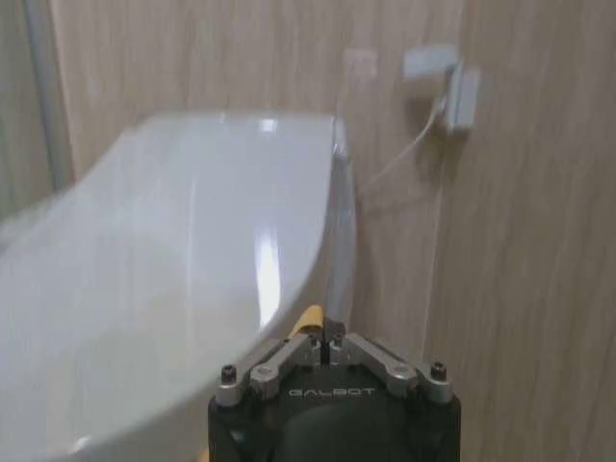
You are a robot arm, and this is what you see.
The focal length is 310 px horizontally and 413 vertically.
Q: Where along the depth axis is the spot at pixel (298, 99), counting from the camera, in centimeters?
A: 74.5 centimeters.
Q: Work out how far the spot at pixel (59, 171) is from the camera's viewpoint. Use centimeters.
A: 82.7 centimeters.
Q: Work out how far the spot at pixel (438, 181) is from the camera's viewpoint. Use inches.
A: 28.3 inches.
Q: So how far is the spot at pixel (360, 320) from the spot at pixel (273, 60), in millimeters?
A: 522 millimeters.
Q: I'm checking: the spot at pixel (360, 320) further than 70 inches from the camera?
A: No.
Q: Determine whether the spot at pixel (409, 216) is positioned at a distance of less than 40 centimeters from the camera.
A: No.
